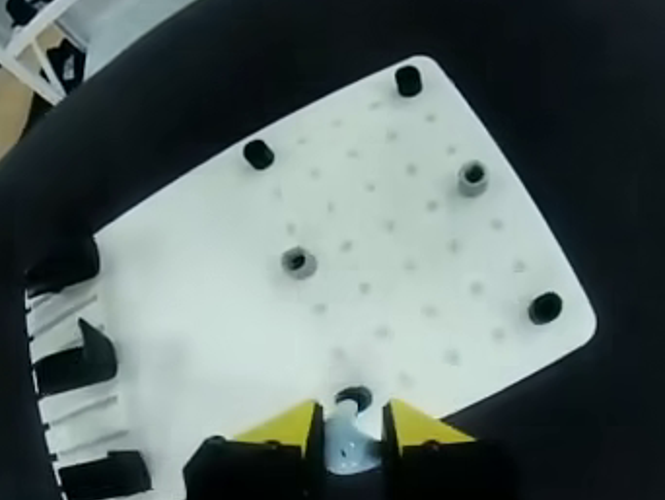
Q: Depth order question: does the spot at pixel <267, 55> come after the spot at pixel <459, 125> going away from the camera? True or false?
A: true
Q: Checking: how far is the spot at pixel <644, 209> from my camera right now in cm? Number only.
A: 14.5
Q: Give the depth of the spot at pixel <273, 92> relative to the camera. Answer in cm. Number only.
A: 21.9
Q: I need to know which of the spot at pixel <489, 314> and the spot at pixel <240, 199> is farther from the camera.
A: spot at pixel <240, 199>
Q: I'd like the distance from the camera to the spot at pixel <189, 72>. Answer in cm. Number only.
A: 24.9
